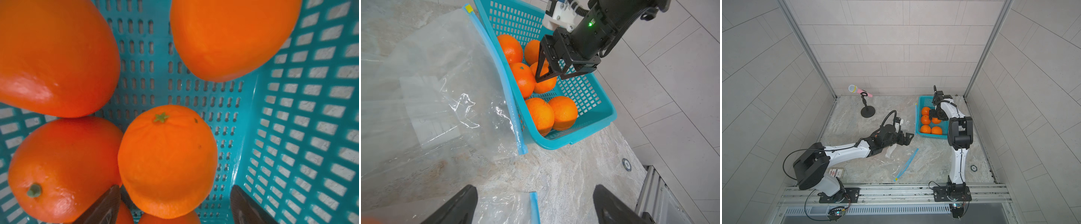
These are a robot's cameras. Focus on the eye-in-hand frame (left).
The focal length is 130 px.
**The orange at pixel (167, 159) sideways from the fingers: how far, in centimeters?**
0.6 cm left

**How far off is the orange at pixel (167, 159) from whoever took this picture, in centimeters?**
~7.7 cm

